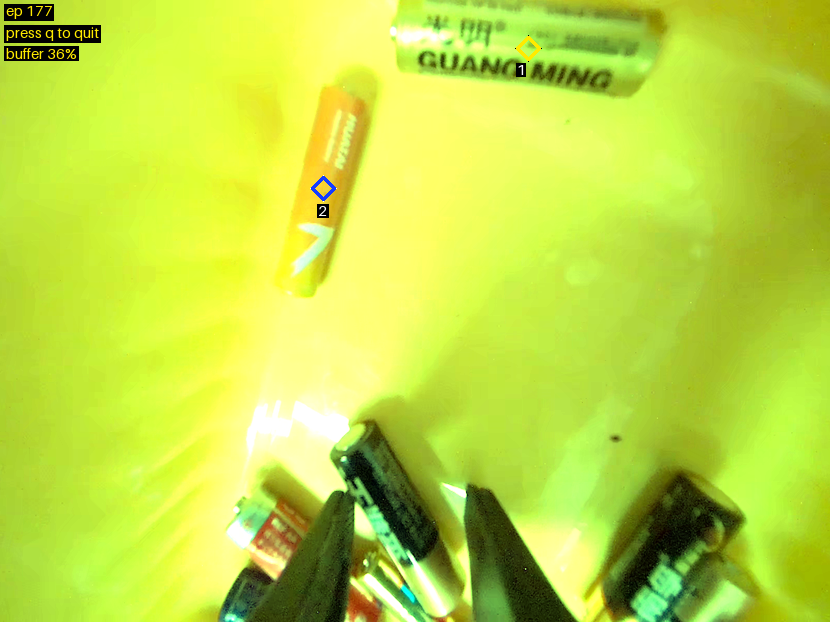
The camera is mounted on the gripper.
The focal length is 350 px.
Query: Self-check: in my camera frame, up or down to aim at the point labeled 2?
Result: Up, as the camera sees it.
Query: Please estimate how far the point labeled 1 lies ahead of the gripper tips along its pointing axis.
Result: Approx. 1.5 centimetres.
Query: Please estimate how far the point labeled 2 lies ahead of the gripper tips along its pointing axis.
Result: Still 1.6 centimetres.
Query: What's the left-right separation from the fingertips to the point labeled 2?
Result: I'd say 1.8 centimetres left.
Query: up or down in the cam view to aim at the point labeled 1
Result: Up.
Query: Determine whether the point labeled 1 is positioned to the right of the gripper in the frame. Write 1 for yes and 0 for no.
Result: 1
